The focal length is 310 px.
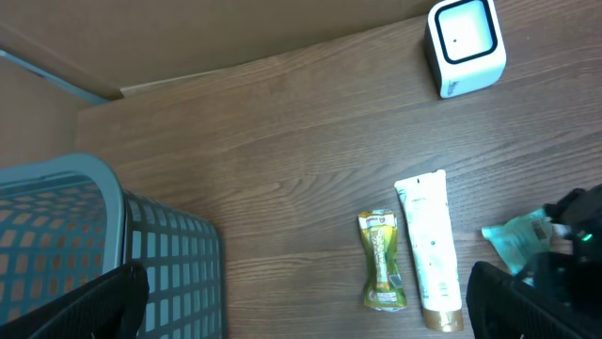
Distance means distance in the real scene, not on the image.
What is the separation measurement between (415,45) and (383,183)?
9.88 inches

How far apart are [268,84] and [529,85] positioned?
0.436 meters

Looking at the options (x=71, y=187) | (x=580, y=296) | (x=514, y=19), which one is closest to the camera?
(x=580, y=296)

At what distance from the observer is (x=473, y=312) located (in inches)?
3.38

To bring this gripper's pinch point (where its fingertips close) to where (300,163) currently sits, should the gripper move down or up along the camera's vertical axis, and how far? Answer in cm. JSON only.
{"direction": "up", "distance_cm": 4.5}

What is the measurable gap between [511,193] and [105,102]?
0.869 metres

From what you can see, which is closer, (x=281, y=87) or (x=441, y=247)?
(x=441, y=247)

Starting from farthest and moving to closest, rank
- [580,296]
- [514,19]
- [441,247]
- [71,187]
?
[514,19]
[441,247]
[71,187]
[580,296]

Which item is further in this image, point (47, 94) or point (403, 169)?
point (47, 94)

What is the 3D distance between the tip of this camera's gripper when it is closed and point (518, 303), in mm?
57

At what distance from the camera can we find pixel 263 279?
19.89 inches

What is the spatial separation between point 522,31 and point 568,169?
232 millimetres

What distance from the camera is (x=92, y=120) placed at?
69.3 centimetres

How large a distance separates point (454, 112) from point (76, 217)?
2.024 ft

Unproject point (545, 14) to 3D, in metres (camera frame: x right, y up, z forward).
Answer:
(0.390, 0.250, 0.486)

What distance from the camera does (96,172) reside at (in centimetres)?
28.5

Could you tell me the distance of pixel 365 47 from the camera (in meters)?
0.556

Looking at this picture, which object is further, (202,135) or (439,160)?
(202,135)

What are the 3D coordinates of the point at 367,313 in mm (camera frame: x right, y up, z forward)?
(97, -213, 454)

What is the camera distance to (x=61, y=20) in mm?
508

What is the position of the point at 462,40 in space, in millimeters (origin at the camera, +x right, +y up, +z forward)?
(231, 187, 437)

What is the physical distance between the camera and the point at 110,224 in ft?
0.877

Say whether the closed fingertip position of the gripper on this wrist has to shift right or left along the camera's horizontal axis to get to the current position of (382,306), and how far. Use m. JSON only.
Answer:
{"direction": "right", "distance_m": 0.106}

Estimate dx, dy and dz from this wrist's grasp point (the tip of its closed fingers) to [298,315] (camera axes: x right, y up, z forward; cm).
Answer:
(-0.5, -19.5, 38.3)

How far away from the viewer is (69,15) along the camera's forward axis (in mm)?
496

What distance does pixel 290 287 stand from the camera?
492 millimetres

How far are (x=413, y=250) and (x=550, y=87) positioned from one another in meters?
0.327
